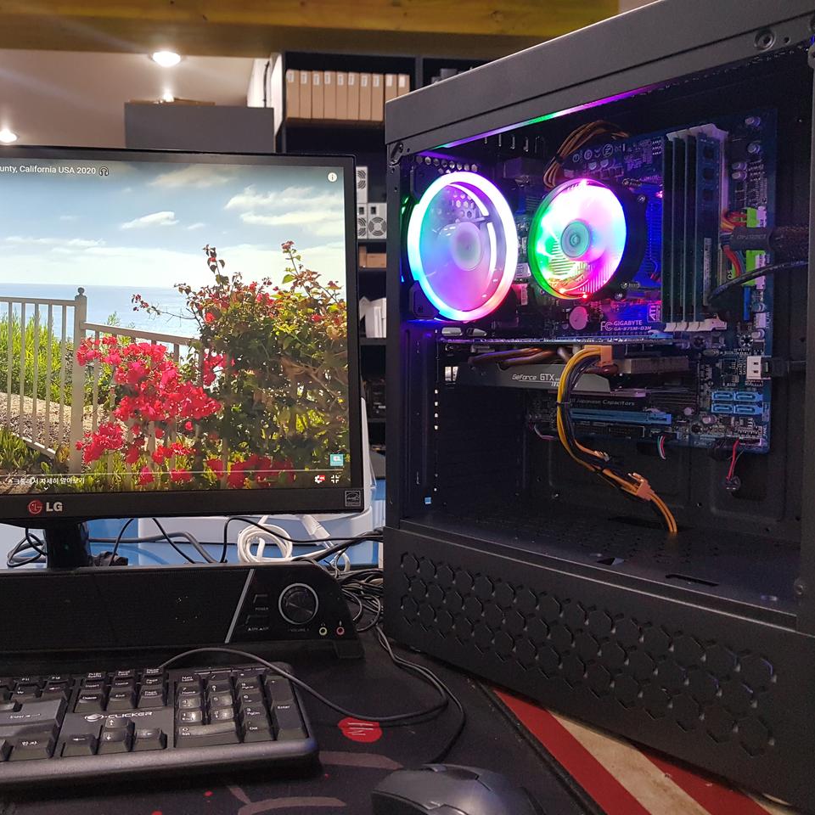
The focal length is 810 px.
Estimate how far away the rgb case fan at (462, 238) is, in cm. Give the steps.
Edge pixels: (462, 171), (462, 322)
Actual span ≈ 12.8 cm
Apparent span = 322 - 171 = 151 px
Depth = focal length * actual span / apparent span = 810 * 12.8 / 151 = 68.7 cm
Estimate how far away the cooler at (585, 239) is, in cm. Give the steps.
Edge pixels: (583, 178), (583, 301)
Actual span ≈ 9.9 cm
Apparent span = 301 - 178 = 123 px
Depth = focal length * actual span / apparent span = 810 * 9.9 / 123 = 65.2 cm
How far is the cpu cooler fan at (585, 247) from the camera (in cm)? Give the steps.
Edge pixels: (585, 178), (585, 301)
Actual span ≈ 9.9 cm
Apparent span = 301 - 178 = 123 px
Depth = focal length * actual span / apparent span = 810 * 9.9 / 123 = 65.2 cm
